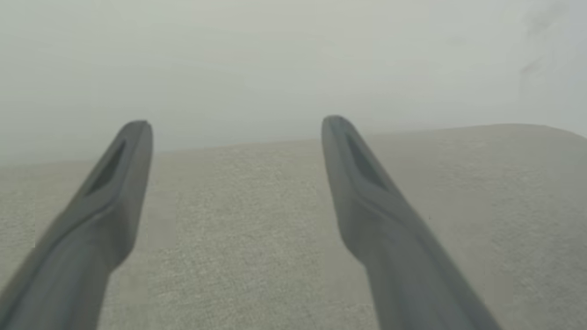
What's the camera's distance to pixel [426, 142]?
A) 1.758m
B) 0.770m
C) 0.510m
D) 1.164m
C) 0.510m
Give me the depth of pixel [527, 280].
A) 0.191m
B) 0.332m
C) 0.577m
B) 0.332m
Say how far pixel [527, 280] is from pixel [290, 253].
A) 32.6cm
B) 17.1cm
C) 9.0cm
B) 17.1cm
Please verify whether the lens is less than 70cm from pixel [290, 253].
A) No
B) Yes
B) Yes
